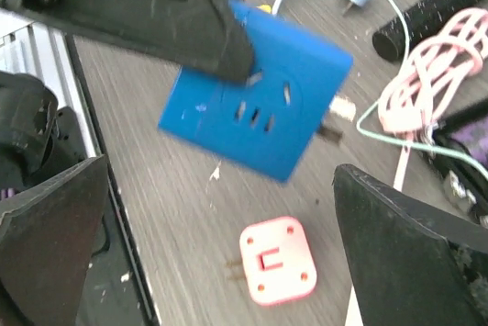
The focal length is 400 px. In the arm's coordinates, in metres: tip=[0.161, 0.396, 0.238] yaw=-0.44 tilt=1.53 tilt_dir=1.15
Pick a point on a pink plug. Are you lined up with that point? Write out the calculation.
Pink plug: pixel (280, 270)
Going straight down, the gripper lands at: (282, 302)
Offset right in the image ≈ 0.001 m
Offset up in the image ≈ 0.025 m
Image right, in the arm's axes = (cos(yaw), sin(yaw)) = (cos(-0.44), sin(-0.44)) = (0.905, -0.426)
Image up, in the arm's axes = (-sin(yaw), cos(yaw)) = (0.426, 0.905)
Move = offset right · image right + offset up · image up = 0.001 · (0.905, -0.426) + 0.025 · (0.426, 0.905) = (0.012, 0.022) m
New position = tip + move = (0.161, 0.396) + (0.012, 0.022) = (0.173, 0.418) m
Distance to move = √(0.012² + 0.022²) = 0.025 m
Lined up (within 0.02 m)? 0.025 ≥ 0.02, so no
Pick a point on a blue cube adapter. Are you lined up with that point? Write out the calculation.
Blue cube adapter: pixel (252, 121)
Going straight down, the gripper lands at: (282, 302)
Offset right in the image ≈ 0.014 m, ignoring height (the point only appears left of the landing spot because of the viewpoint)
Offset up in the image ≈ 0.019 m
Image right, in the arm's axes = (cos(yaw), sin(yaw)) = (cos(-0.44), sin(-0.44)) = (0.905, -0.426)
Image up, in the arm's axes = (-sin(yaw), cos(yaw)) = (0.426, 0.905)
Move = offset right · image right + offset up · image up = 0.014 · (0.905, -0.426) + 0.019 · (0.426, 0.905) = (0.021, 0.011) m
New position = tip + move = (0.161, 0.396) + (0.021, 0.011) = (0.182, 0.407) m
Distance to move = √(0.021² + 0.011²) = 0.024 m
Lined up (within 0.02 m)? 0.024 ≥ 0.02, so no
